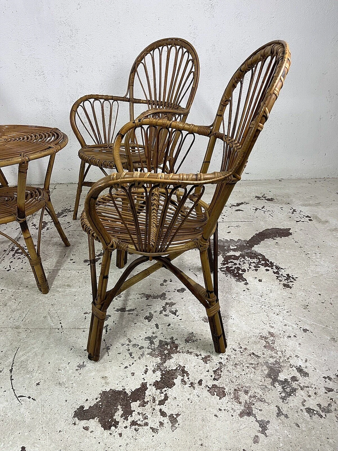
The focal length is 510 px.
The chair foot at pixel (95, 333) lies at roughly 1.68 m from the camera.
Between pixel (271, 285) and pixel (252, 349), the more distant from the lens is pixel (271, 285).
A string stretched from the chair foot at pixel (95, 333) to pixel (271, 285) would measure 0.79 m.
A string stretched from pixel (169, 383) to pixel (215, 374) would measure 0.16 m.
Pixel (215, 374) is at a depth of 1.66 m.
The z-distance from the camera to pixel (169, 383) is 1.63 m.
